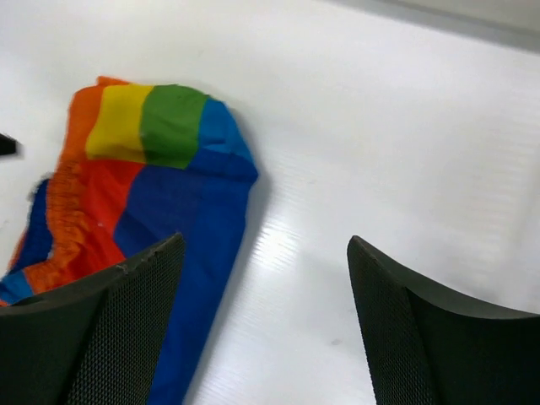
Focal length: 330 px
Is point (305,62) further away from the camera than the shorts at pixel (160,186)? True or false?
True.
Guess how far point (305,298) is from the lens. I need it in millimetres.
344
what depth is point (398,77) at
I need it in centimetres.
37.0
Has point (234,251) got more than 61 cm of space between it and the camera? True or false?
False.
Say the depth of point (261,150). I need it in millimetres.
380
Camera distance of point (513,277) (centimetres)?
31.7
